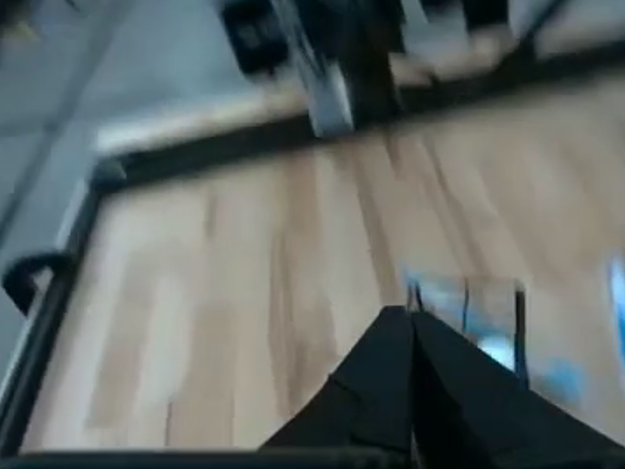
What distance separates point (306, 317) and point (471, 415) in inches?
20.11

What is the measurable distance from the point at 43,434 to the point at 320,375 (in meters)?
0.270

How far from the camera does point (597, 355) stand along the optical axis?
448 millimetres

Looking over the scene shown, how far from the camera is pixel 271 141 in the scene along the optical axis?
0.866 metres

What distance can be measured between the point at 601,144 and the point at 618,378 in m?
0.342

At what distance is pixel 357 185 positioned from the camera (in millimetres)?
731

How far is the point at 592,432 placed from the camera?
6.0cm

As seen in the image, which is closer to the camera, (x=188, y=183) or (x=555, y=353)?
(x=555, y=353)

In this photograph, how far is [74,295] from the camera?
0.705 m

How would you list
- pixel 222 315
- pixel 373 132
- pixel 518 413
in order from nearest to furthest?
pixel 518 413 → pixel 222 315 → pixel 373 132

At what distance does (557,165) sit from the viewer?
652mm

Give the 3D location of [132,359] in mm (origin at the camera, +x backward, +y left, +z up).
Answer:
(-596, 182, -127)

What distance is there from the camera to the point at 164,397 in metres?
0.545

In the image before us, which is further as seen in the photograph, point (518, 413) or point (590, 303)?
point (590, 303)

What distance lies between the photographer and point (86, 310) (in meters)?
0.680

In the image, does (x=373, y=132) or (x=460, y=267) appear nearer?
(x=460, y=267)

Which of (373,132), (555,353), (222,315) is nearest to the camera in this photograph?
(555,353)

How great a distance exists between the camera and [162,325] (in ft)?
2.045

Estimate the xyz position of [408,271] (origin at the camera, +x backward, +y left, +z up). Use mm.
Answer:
(-583, -100, -38)

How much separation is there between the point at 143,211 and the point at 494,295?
1.680 feet

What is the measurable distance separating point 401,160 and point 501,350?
33.8 centimetres

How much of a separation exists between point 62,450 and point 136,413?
0.069 metres

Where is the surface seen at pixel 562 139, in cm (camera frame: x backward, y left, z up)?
(-69.1, -31.5, 11.9)
